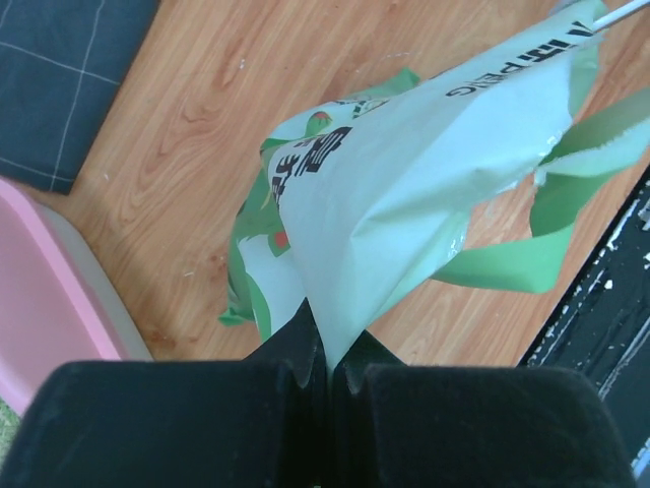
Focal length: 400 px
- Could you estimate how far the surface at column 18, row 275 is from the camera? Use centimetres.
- About 26.2 cm from the camera.
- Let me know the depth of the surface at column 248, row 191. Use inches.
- About 14.2 in from the camera.
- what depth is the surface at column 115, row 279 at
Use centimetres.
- Close to 37.1 cm.
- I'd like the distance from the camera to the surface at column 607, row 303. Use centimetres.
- The depth is 33.9 cm.
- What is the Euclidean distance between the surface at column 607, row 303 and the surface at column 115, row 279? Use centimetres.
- Approximately 44.4 cm.
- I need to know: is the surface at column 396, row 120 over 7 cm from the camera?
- yes
